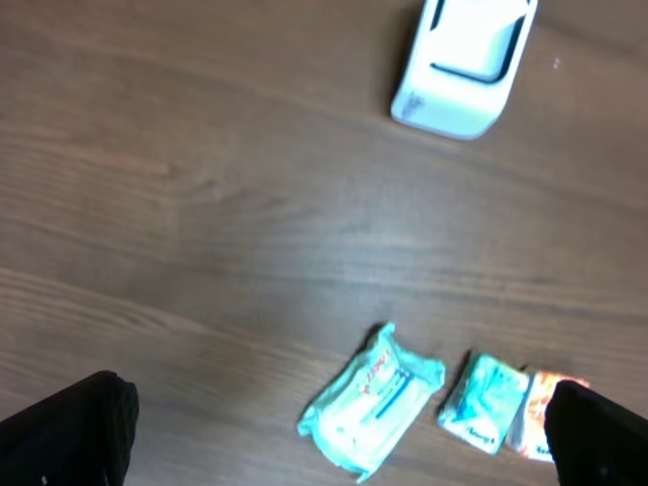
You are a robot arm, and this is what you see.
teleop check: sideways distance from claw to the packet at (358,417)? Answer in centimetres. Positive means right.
1.8
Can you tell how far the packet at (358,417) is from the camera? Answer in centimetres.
36.6
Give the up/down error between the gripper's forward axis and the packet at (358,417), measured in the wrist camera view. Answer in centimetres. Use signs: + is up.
-21.9
